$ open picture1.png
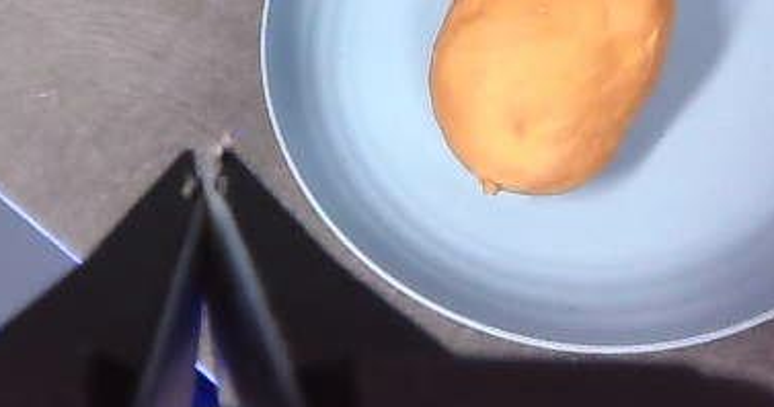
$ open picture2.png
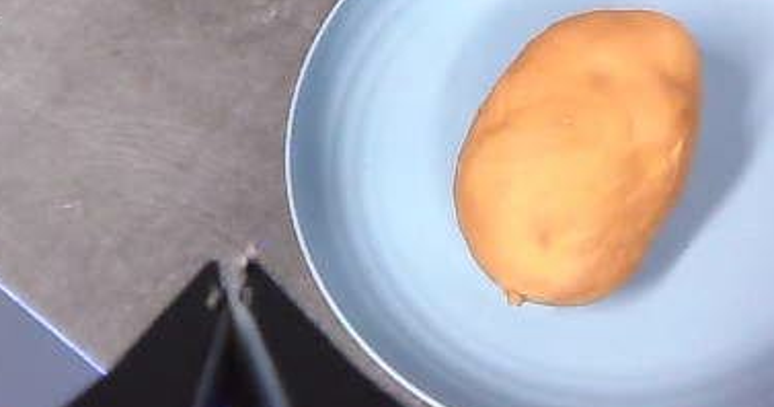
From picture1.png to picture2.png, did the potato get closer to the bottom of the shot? Yes
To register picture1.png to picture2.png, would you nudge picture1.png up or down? Down
